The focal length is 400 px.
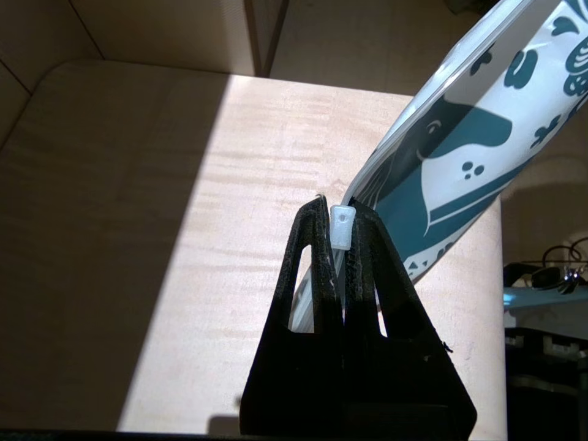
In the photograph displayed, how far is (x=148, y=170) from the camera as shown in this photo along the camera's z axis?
10.88 inches

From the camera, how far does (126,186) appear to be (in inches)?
10.70

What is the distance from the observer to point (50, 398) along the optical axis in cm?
21.8

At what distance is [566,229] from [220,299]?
3.590ft

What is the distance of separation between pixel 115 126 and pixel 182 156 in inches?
2.33

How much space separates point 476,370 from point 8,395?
25.7 centimetres

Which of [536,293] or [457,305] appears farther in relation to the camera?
[536,293]

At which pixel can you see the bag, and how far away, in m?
[460,141], 0.145 m

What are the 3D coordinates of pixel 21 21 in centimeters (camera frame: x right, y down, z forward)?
(-19.0, -13.9, 28.4)

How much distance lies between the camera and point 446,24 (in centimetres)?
133.1

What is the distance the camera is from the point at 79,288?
0.798 feet

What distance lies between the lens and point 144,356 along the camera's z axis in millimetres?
225

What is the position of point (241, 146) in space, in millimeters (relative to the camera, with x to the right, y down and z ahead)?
(-36, -52, 282)

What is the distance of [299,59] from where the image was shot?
4.161 ft

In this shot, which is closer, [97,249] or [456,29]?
[97,249]

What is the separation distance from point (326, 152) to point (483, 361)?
0.16 meters

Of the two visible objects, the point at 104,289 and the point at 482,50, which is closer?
the point at 482,50

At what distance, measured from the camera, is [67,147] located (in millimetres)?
288
